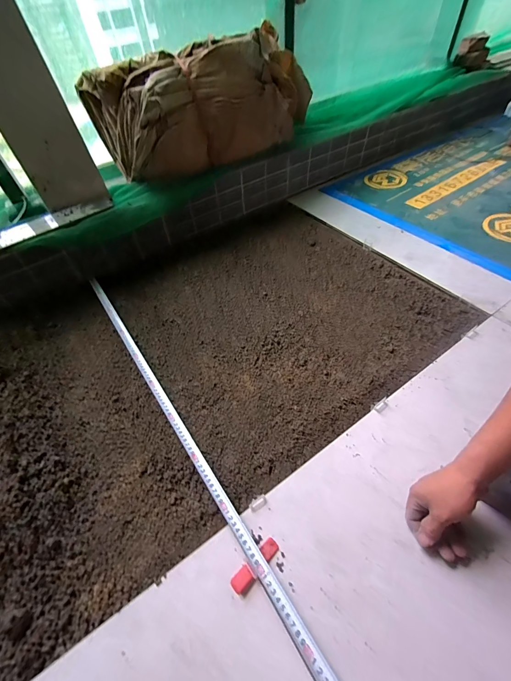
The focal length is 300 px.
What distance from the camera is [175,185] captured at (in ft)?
2.982

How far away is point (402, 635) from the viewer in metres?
0.391

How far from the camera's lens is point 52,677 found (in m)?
0.399

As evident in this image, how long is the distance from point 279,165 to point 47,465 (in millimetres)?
1101

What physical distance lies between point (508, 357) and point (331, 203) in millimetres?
773

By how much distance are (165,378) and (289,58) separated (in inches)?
41.34

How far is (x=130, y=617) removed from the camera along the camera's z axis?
0.427 metres

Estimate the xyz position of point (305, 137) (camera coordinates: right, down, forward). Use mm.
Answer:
(177, -714, 1047)

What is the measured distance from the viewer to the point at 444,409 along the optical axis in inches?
22.87

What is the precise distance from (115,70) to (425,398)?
1106mm

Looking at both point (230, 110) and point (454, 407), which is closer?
point (454, 407)

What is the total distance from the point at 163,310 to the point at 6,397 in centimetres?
39.3

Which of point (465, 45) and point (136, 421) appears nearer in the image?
point (136, 421)

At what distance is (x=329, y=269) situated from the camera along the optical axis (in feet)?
2.888

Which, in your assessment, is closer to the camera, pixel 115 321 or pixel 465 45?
pixel 115 321

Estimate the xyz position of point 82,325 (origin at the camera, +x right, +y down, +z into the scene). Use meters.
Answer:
(-0.475, -0.041, 0.818)

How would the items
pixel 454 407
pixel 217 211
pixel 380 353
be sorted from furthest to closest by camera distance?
pixel 217 211 → pixel 380 353 → pixel 454 407

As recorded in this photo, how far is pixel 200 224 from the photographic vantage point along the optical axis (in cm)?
101.6

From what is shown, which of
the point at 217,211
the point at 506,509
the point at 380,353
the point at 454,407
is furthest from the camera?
the point at 217,211

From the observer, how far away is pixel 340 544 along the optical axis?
1.510 feet

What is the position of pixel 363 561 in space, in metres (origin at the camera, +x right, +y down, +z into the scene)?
(0.162, 0.330, 0.445)

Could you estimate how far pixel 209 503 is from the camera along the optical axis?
513 millimetres

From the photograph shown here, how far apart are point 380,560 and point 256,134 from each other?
111.6 centimetres
